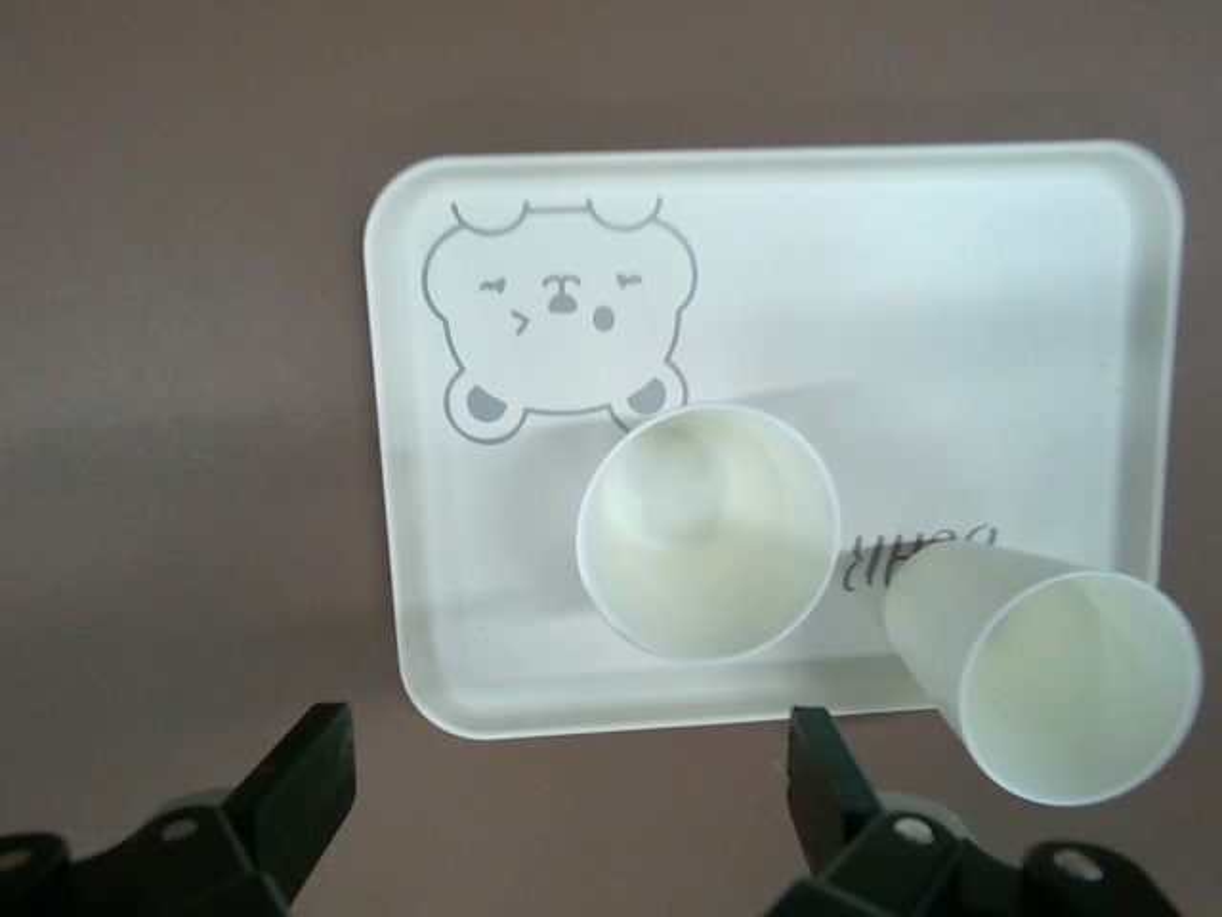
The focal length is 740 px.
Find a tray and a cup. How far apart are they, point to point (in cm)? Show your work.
Tray: pixel (951, 314), depth ≈ 28.9 cm
Cup: pixel (1062, 667), depth ≈ 26.4 cm
Gap across the image ≈ 13.5 cm
Depth gap = 28.9 - 26.4 = 2.5 cm
Total distance = √(gap across the image² + depth gap²) = √(13.5² + 2.5²) = 13.7 cm
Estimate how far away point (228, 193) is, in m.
0.27
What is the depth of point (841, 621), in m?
0.30
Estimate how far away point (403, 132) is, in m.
0.27
